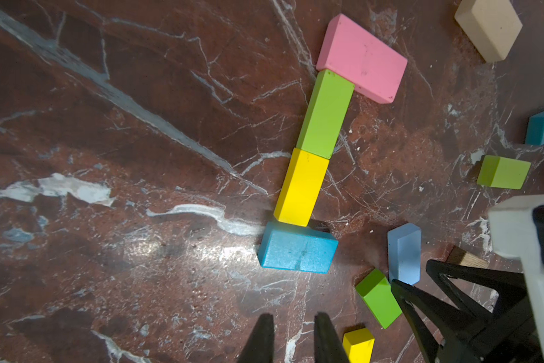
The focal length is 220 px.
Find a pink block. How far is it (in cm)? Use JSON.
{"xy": [354, 54], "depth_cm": 14.4}
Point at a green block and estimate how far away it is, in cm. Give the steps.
Pixel: (332, 89)
Edges: (307, 107), (343, 119)
Size in pixels = sqrt((343 - 307)^2 + (119 - 107)^2) = 38 px
True size ≈ 2.6 cm
Distance = focal length * true size / size in pixels = 220 * 2.6 / 38 = 15.1 cm
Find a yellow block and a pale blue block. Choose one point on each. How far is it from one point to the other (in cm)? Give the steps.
Yellow block: at (307, 165), depth ≈ 15.7 cm
Pale blue block: at (405, 237), depth ≈ 21.0 cm
Difference across the image ≈ 11.0 cm
Depth difference = 21.0 - 15.7 = 5.3 cm
Distance = sqrt(difference across the image^2 + depth difference^2) = sqrt(11.0^2 + 5.3^2) = 12.2 cm
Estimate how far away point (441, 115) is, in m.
0.204
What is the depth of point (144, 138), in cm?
12.9
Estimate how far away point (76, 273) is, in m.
0.135
